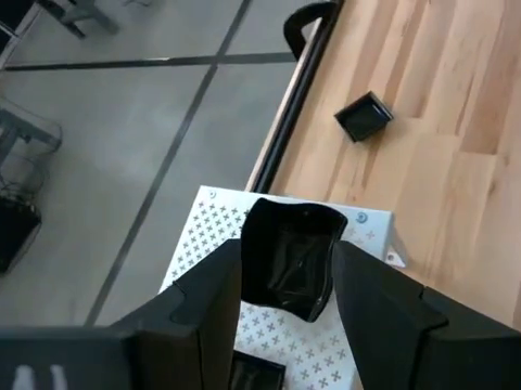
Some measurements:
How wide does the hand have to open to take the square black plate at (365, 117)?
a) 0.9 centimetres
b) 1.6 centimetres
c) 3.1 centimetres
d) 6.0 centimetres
d) 6.0 centimetres
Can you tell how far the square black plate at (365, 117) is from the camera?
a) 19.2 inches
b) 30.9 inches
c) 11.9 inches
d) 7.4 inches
a) 19.2 inches
